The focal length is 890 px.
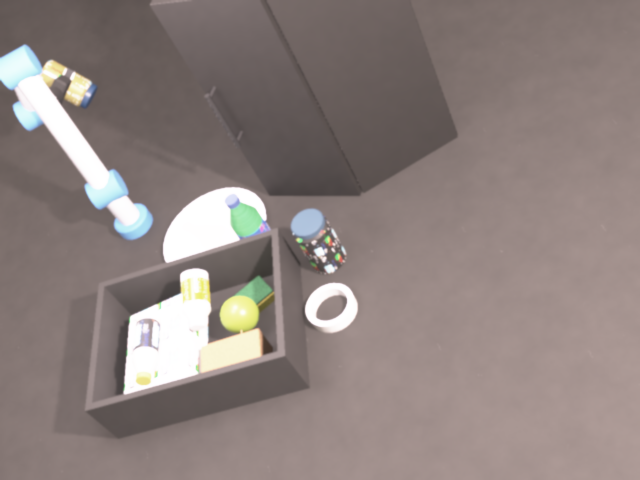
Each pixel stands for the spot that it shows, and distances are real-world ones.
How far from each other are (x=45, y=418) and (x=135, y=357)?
31.2 centimetres

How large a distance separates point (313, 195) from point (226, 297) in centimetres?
29.4

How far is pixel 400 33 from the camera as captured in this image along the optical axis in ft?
5.481

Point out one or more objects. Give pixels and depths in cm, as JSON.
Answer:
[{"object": "bottle", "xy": [195, 298], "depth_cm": 171.2}]

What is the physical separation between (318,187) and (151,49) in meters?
0.892

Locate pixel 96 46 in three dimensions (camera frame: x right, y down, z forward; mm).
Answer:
(-663, -574, 2654)

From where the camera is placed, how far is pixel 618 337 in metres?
1.490

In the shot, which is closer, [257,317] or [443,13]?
[257,317]

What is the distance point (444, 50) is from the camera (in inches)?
81.96

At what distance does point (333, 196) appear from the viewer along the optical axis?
1.926 m

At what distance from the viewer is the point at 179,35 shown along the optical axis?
1644 millimetres

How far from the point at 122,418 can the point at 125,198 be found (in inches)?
21.74

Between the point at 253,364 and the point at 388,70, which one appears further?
the point at 388,70

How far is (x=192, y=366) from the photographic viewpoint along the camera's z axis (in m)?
1.684

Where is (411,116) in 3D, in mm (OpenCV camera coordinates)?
(185, -250, 1812)

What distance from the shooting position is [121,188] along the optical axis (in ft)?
6.490

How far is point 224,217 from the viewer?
2.003 meters
